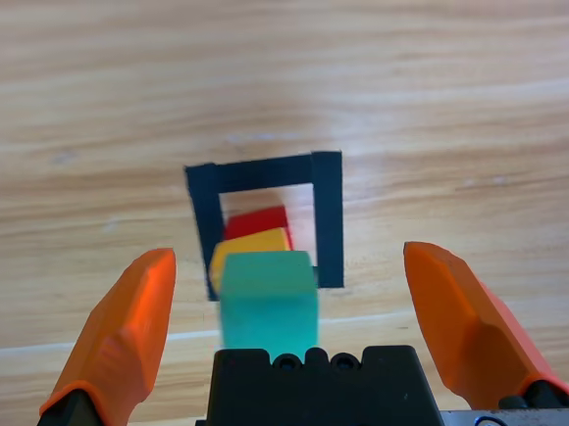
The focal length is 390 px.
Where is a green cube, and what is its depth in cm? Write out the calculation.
Pixel: (284, 307)
Edge pixels: (220, 306), (317, 306)
Apparent size = 317 - 220 = 97 px
True size ≈ 3.8 cm
Distance from the camera = focal length * true size / apparent size = 390 * 3.8 / 97 = 15.3 cm
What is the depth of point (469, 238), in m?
0.28
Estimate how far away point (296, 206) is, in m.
0.26
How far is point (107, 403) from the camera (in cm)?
8.8
